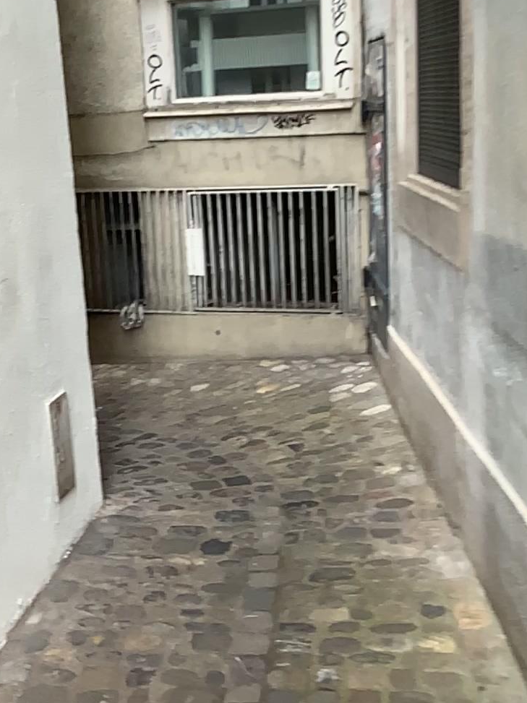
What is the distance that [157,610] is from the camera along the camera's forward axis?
3.07 m

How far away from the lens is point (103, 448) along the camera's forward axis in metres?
4.36

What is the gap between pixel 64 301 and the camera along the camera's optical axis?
3.47 m

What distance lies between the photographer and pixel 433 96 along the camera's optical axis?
151 inches

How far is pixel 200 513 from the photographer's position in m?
3.69

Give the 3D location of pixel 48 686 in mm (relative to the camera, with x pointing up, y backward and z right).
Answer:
(-802, -2720, -513)

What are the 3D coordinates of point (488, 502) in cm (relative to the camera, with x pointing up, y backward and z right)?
(-38, -294, 57)

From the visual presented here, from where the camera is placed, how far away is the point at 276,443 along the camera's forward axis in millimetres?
4318

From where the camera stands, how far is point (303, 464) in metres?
4.07

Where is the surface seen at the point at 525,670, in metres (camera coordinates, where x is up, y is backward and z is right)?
(-0.72, -2.62, 0.59)

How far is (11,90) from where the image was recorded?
305 centimetres

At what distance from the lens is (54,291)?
11.0 feet
